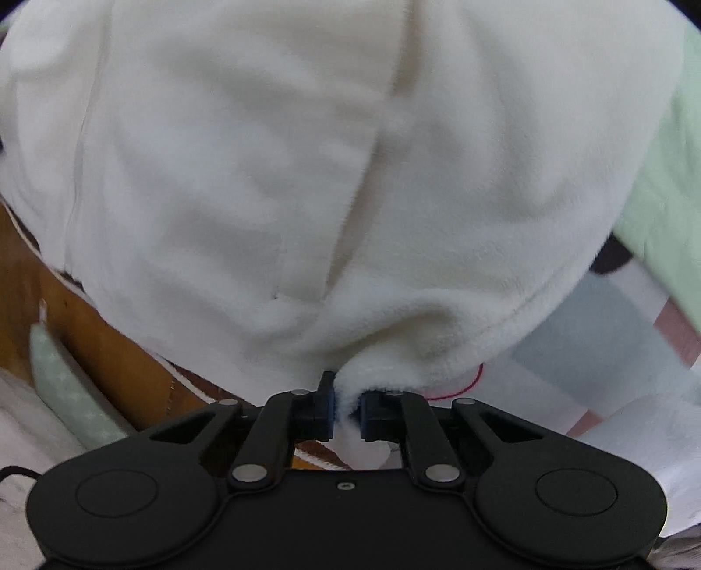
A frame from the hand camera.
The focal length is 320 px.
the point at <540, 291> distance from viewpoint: 93 mm
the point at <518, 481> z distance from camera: 50 mm
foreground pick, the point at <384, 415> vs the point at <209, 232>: The point at <384, 415>
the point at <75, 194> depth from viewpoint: 150 mm
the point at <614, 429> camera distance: 125 mm
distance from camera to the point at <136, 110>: 119 mm
